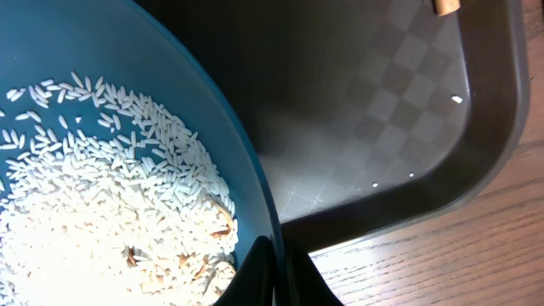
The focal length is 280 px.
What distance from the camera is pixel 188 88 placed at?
98 millimetres

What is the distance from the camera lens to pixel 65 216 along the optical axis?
11.8 centimetres

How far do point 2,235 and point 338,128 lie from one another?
0.159 meters

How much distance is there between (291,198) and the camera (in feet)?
0.436

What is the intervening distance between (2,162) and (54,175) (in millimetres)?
26

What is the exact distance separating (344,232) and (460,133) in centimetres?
6.8

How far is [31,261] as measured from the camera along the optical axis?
0.123 metres

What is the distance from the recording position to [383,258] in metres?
0.145

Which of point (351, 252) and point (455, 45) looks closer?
point (455, 45)

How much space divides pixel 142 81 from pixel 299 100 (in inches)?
2.52

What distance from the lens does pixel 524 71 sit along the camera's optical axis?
101 mm

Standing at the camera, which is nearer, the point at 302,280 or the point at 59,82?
the point at 302,280

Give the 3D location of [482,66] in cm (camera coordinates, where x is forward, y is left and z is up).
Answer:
(11.0, -8.4, 3.5)

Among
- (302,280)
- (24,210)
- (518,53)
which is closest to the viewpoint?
(302,280)

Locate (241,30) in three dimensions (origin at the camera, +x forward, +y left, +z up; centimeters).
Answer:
(11.2, 1.3, 5.0)

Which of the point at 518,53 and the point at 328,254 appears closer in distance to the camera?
the point at 518,53

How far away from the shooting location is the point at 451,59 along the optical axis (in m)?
0.114

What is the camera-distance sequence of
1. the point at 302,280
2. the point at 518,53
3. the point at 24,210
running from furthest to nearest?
the point at 24,210 → the point at 518,53 → the point at 302,280

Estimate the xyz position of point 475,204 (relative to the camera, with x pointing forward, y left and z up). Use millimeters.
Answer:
(135, -100, -25)

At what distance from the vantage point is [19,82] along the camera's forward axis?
114mm

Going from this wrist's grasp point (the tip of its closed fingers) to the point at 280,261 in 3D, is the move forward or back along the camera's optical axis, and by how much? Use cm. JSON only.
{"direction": "back", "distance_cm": 1.8}

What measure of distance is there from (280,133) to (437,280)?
11.9cm

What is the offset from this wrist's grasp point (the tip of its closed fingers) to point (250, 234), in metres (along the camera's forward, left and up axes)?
(0.011, 0.008, 0.003)

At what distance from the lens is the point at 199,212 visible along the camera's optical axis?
0.115 meters

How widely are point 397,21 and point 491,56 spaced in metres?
0.038

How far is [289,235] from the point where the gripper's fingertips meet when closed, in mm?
38

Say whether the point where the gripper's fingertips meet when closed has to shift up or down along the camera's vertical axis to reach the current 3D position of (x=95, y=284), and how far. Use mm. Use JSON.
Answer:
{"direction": "down", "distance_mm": 24}
